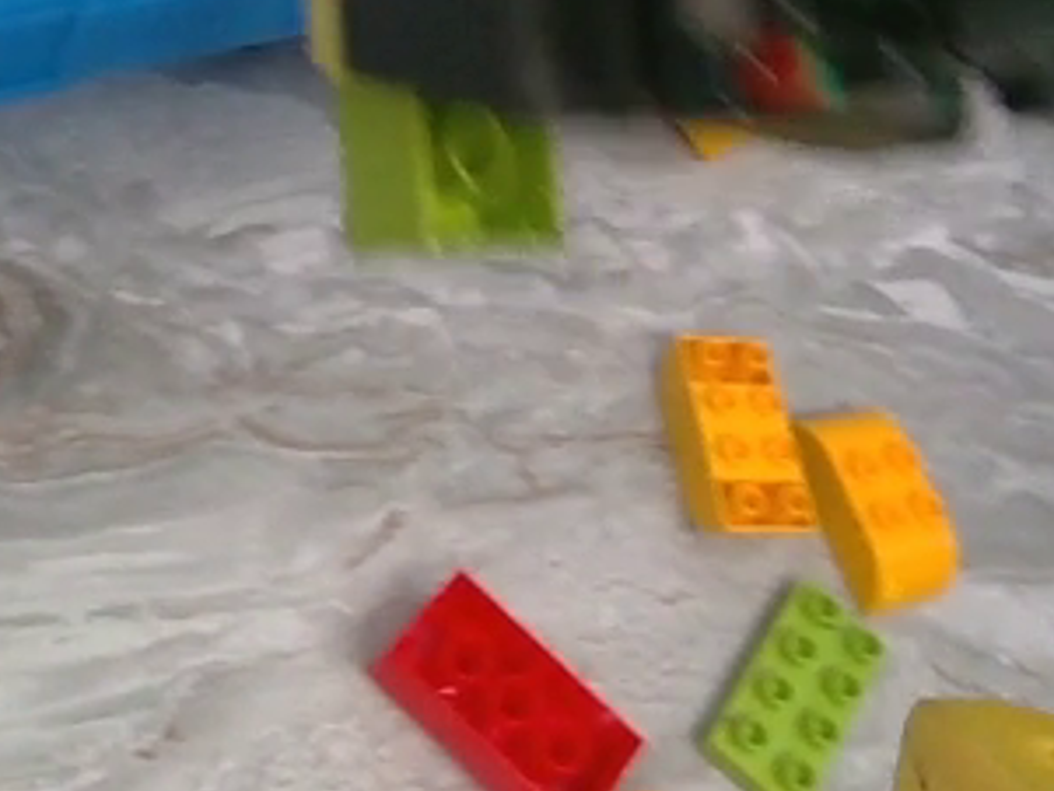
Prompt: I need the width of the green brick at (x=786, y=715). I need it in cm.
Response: 3.3 centimeters

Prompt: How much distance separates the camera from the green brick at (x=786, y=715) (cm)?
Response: 37.6 centimeters

